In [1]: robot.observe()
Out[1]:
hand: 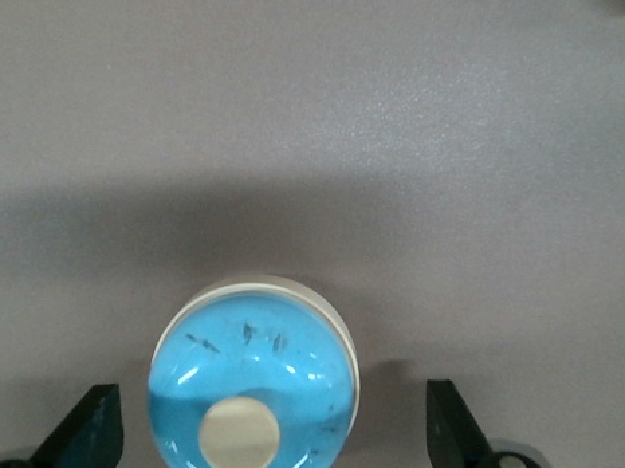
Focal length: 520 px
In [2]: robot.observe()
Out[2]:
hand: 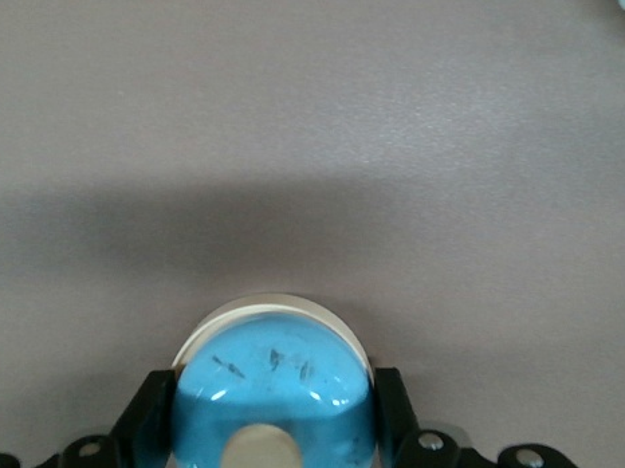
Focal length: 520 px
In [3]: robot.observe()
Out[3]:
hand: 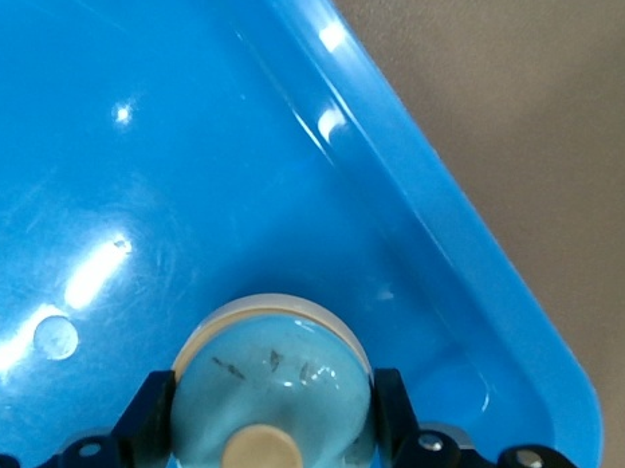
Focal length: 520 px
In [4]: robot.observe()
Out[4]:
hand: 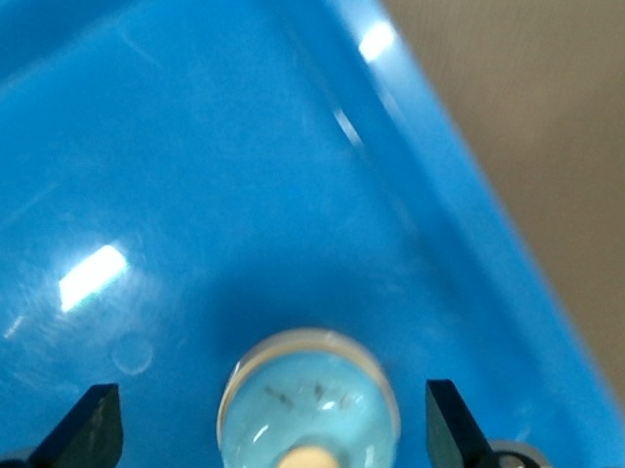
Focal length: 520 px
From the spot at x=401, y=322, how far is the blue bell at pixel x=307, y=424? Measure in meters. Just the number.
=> 0.054
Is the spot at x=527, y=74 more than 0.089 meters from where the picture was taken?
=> Yep
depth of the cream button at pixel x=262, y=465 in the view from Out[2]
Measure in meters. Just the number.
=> 0.124
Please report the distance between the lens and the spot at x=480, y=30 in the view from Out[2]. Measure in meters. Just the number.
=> 0.155
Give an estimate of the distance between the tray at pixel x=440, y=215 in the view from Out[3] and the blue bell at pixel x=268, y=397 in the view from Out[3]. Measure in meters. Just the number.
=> 0.066
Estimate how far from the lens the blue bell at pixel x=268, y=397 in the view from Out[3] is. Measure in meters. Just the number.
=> 0.129
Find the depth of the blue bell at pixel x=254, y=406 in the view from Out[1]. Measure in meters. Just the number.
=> 0.125
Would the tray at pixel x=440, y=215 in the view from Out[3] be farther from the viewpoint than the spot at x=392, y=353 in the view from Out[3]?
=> Nope
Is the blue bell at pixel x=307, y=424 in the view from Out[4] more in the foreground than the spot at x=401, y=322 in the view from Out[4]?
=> Yep
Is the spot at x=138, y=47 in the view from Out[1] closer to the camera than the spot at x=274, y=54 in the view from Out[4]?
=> Yep
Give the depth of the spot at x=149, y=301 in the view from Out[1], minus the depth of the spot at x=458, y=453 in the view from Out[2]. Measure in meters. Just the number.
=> 0.050
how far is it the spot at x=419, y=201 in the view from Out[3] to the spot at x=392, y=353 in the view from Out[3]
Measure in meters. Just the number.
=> 0.060
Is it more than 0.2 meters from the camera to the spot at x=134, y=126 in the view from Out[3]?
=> Nope
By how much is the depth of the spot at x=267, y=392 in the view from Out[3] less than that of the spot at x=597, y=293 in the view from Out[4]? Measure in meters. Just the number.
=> 0.068
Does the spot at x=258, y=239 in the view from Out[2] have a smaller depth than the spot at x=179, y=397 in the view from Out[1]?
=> Nope
